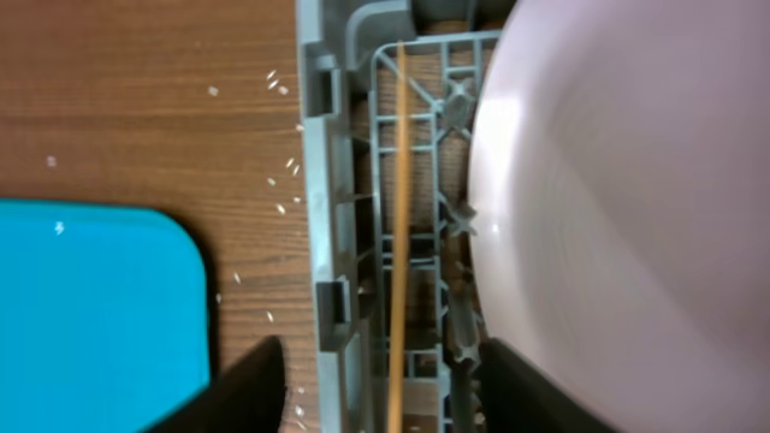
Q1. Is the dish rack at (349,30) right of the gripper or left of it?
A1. left

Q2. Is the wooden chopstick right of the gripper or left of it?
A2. right

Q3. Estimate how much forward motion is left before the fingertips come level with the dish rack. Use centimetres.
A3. 13.4 cm

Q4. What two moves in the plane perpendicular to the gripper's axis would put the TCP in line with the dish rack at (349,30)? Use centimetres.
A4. 1.6 cm to the left, 7.4 cm up

